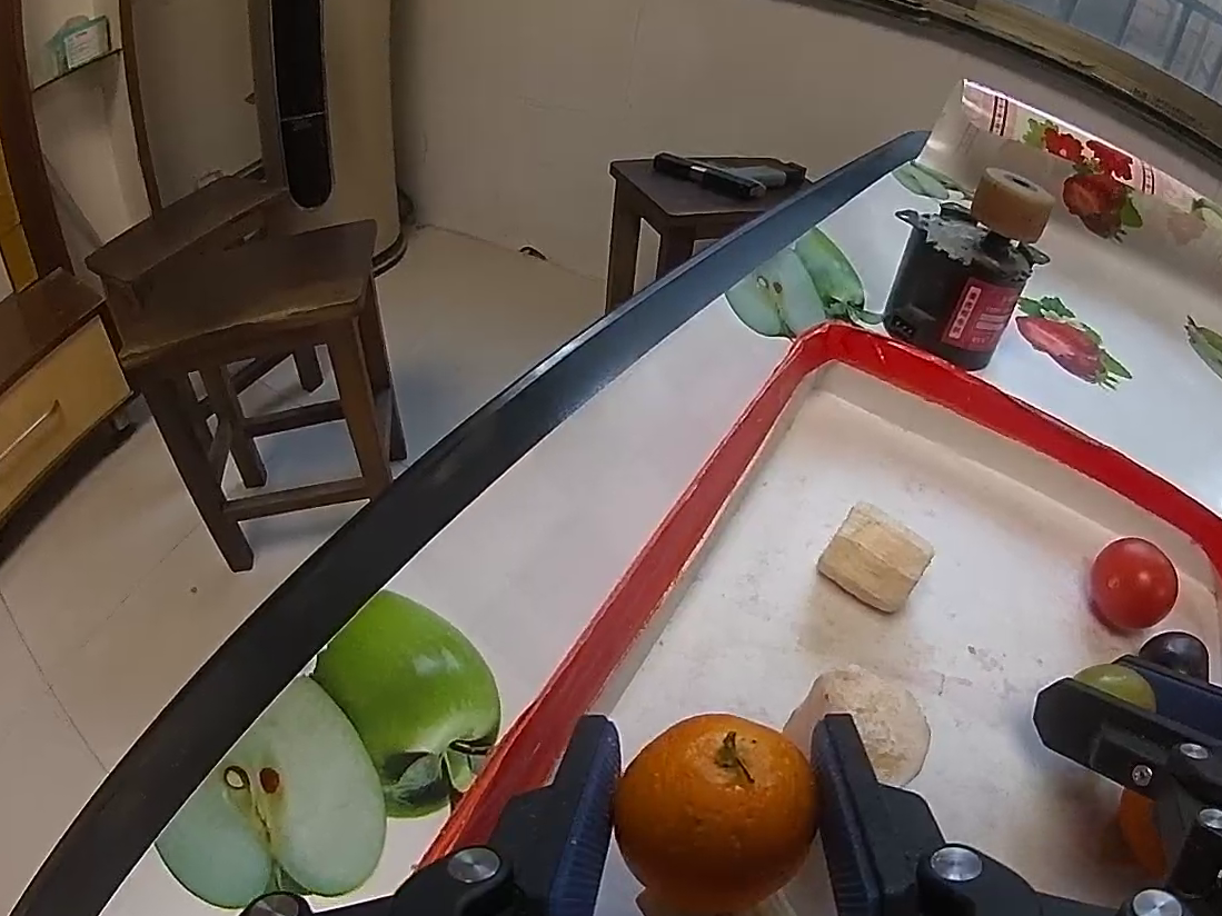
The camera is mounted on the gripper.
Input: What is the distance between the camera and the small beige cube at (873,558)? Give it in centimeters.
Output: About 18.3 cm.
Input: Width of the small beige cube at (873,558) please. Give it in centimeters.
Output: About 2.6 cm.
